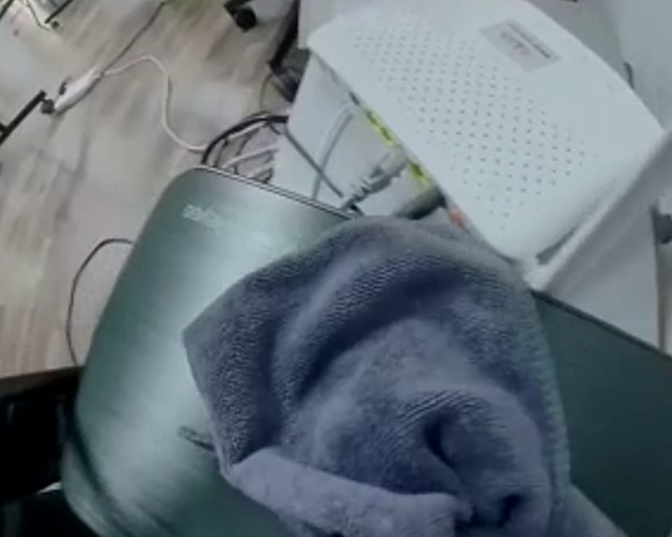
Depth estimate for the cloth at (382, 379), please. I need it in centimeters. If it isn't there, say 'None'. 10.3
What distance is the point at (647, 469) from the camera at in centimeters? 7.4
Estimate depth: the point at (126, 299). I need it in centimeters. 15.6
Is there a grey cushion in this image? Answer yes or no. No
